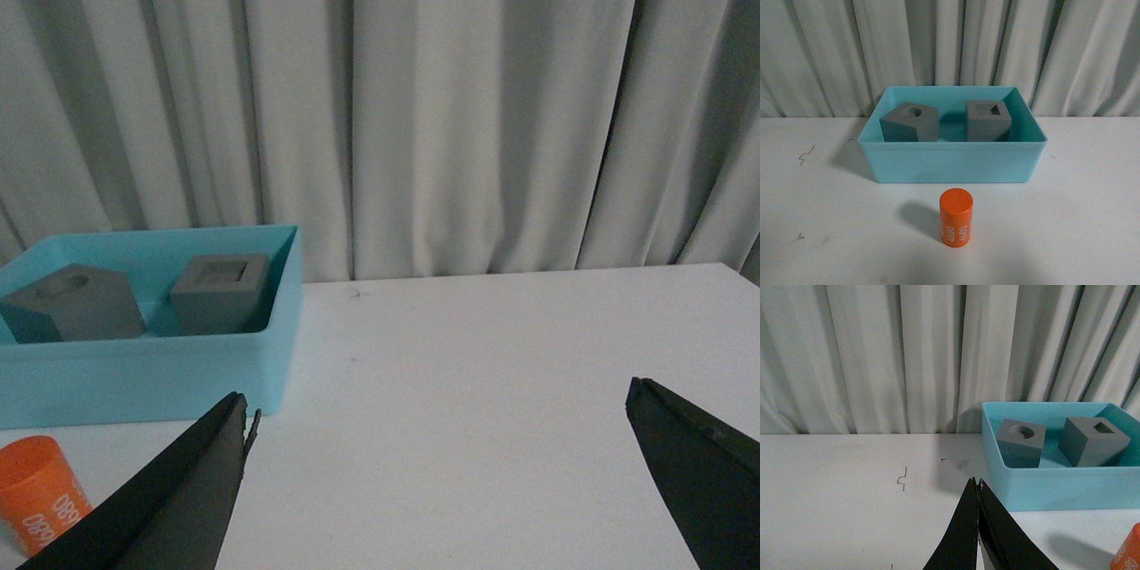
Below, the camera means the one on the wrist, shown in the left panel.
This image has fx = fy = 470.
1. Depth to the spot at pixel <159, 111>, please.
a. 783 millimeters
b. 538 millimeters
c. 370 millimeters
b
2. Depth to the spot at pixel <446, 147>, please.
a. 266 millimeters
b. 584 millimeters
b
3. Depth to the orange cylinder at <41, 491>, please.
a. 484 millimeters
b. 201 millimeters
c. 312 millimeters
c
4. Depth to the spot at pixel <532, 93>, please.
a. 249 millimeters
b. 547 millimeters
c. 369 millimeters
b
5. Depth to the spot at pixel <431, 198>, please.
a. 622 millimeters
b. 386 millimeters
a
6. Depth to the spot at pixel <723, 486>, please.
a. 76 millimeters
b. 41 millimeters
a
